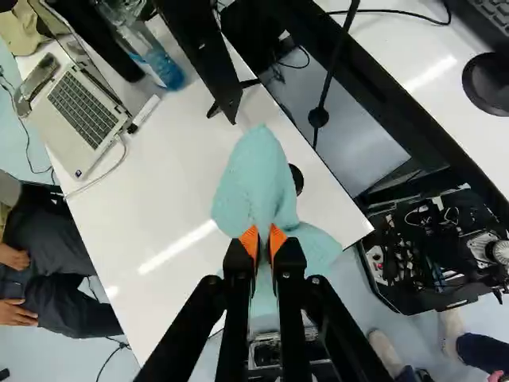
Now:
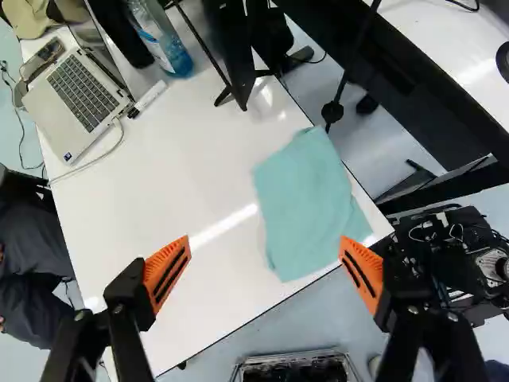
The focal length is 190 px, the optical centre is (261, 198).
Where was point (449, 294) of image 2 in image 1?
[443, 274]
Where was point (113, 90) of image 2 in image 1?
[111, 106]
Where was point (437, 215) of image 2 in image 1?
[433, 199]
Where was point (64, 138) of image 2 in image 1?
[72, 155]
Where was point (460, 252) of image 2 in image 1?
[454, 235]
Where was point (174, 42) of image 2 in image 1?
[163, 57]
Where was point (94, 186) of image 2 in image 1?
[105, 200]
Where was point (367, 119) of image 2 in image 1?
hidden
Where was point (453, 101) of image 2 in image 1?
[418, 120]
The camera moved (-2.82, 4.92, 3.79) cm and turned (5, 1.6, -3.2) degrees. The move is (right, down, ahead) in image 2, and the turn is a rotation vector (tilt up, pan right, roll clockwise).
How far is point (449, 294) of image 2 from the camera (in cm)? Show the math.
Match in image 1: (443, 274)
Lens distortion: too large to triangulate
Depth ≈ 78.7 cm
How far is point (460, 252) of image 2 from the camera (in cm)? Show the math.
Match in image 1: (454, 235)
Lens distortion: too large to triangulate
Depth ≈ 72.9 cm
